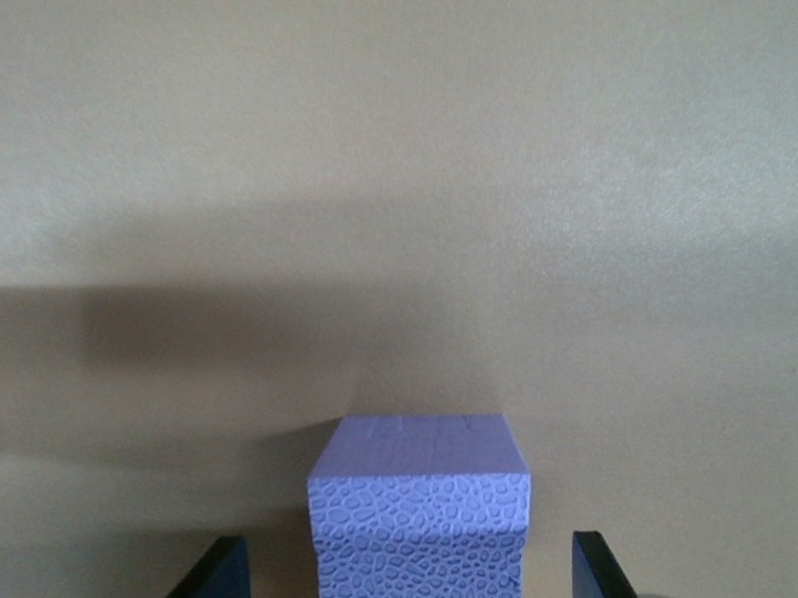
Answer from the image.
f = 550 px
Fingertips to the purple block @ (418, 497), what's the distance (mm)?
27mm in a straight line.
